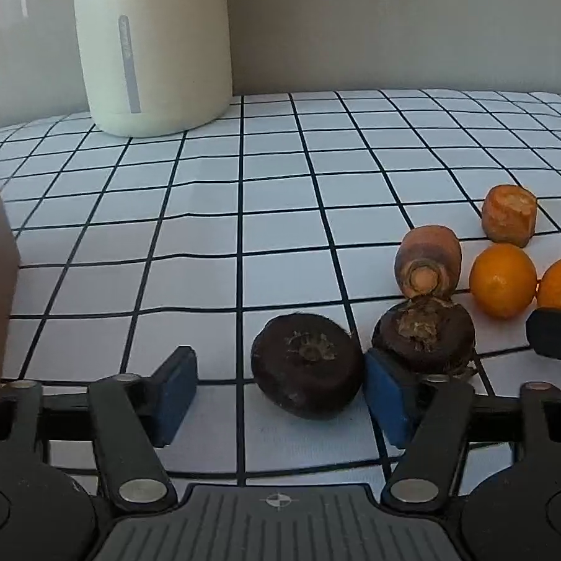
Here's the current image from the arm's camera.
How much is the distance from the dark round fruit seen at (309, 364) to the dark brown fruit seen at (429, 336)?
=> 4.5 cm.
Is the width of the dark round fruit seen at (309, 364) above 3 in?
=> No.
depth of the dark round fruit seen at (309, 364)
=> 14.5 cm.
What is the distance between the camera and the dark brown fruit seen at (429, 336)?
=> 15.5 cm.
